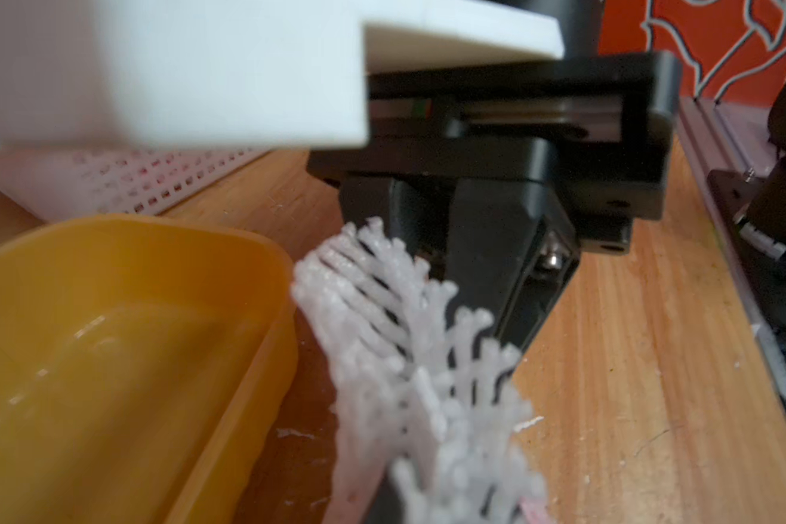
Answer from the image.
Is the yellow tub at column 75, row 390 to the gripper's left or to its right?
Left.

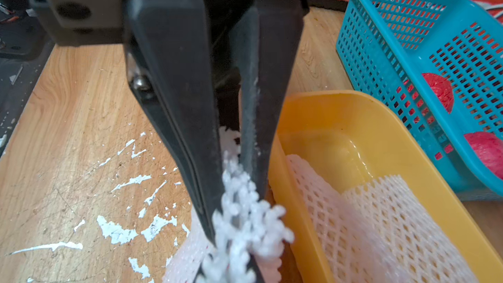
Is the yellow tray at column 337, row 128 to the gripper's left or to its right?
Right.

